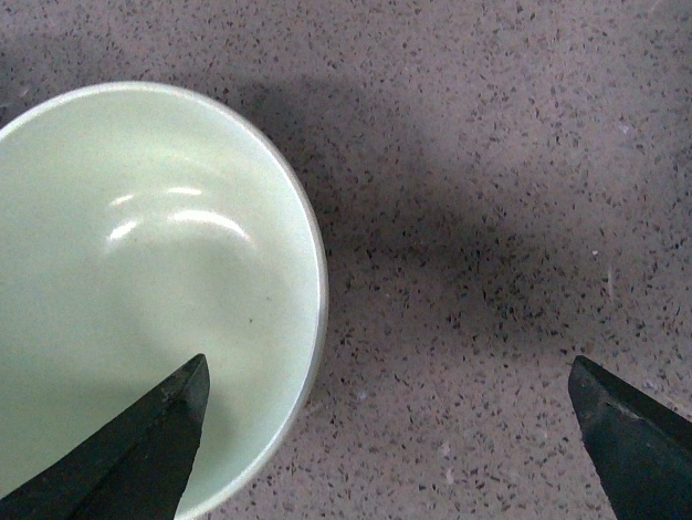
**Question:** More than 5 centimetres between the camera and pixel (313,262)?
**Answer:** Yes.

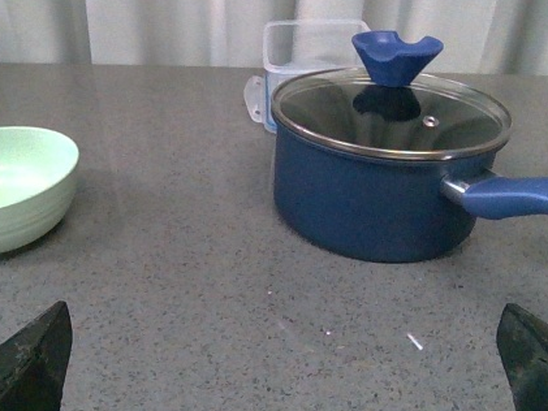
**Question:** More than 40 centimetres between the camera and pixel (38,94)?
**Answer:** Yes.

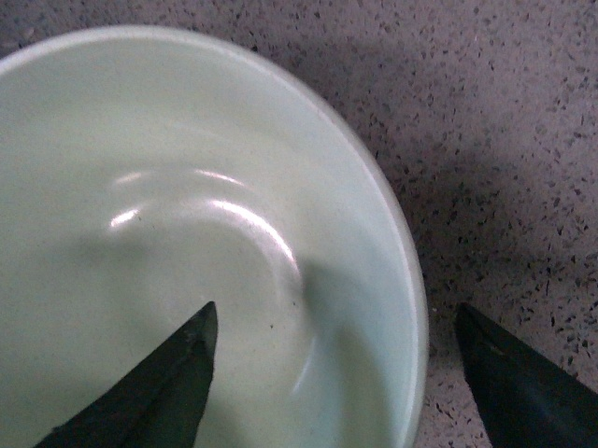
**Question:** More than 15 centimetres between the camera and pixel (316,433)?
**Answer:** No.

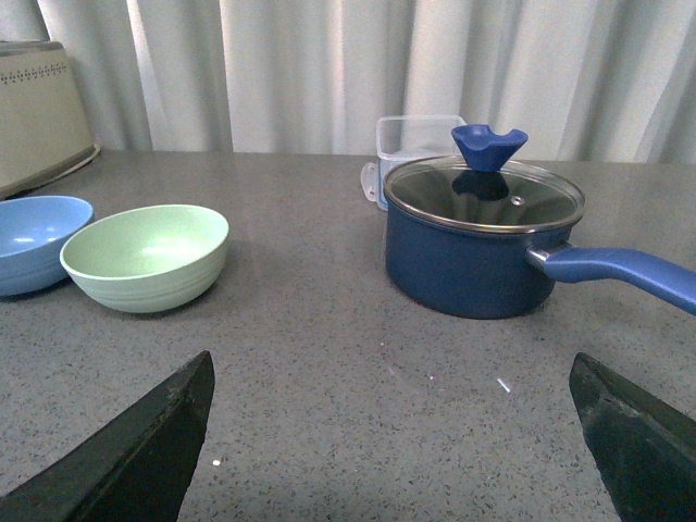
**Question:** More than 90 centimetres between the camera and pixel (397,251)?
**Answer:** No.

